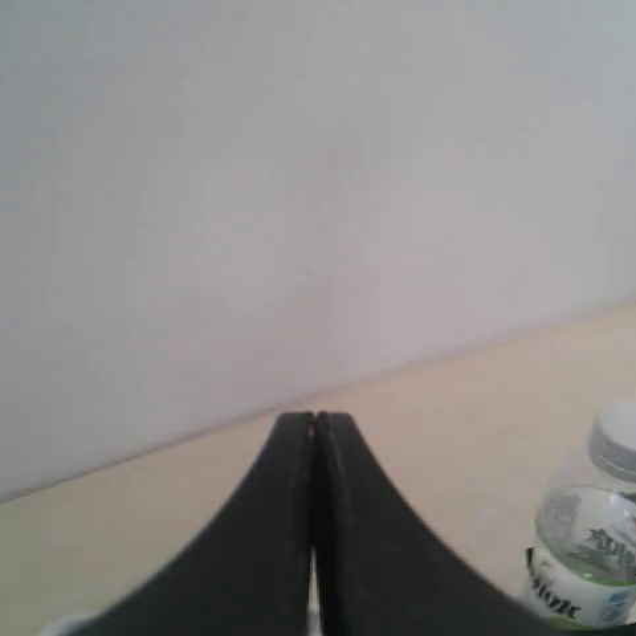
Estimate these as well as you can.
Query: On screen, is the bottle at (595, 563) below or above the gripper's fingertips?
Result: below
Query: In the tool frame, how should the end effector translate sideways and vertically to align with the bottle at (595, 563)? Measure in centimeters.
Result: right 15.3 cm, down 19.7 cm
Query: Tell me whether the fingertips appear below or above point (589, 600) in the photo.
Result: above
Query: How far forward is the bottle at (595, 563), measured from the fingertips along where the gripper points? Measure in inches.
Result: 7.3 in
